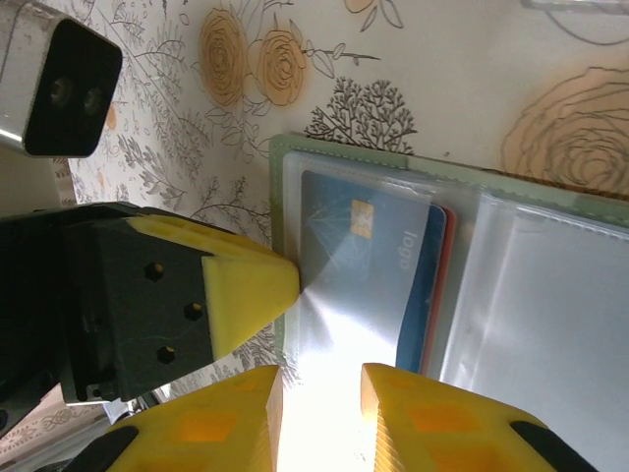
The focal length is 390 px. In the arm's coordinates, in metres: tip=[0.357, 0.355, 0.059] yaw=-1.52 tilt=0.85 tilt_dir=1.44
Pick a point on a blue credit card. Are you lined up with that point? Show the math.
Blue credit card: at (369, 261)
Where the gripper would land if it went straight down: (409, 327)
Offset right in the picture ~ -0.015 m
Offset up in the picture ~ 0.018 m
Picture right, in the arm's axes = (cos(yaw), sin(yaw)) = (cos(-1.52), sin(-1.52)) = (0.051, -0.999)
Picture up, in the arm's axes = (-sin(yaw), cos(yaw)) = (0.999, 0.051)
Move = offset right * picture right + offset up * picture up = -0.015 * (0.051, -0.999) + 0.018 * (0.999, 0.051) = (0.017, 0.016) m
Goal = tip + move = (0.357, 0.355) + (0.017, 0.016) = (0.374, 0.371) m
Length of the move = sqrt(0.017**2 + 0.016**2) = 0.023 m
Lined up (within 0.02 m)? 0.023 >= 0.02, so no
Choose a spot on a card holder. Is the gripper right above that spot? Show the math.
Card holder: at (531, 295)
Where the gripper would land if it went straight down: (409, 327)
Offset right in the picture ~ 0.032 m
Offset up in the picture ~ 0.021 m
Picture right, in the arm's axes = (cos(yaw), sin(yaw)) = (cos(-1.52), sin(-1.52)) = (0.051, -0.999)
Picture up, in the arm's axes = (-sin(yaw), cos(yaw)) = (0.999, 0.051)
Move = offset right * picture right + offset up * picture up = 0.032 * (0.051, -0.999) + 0.021 * (0.999, 0.051) = (0.023, -0.031) m
Goal = tip + move = (0.357, 0.355) + (0.023, -0.031) = (0.380, 0.324) m
Length of the move = sqrt(0.023**2 + (-0.031)**2) = 0.039 m
Lined up (within 0.02 m)? 0.039 >= 0.02, so no
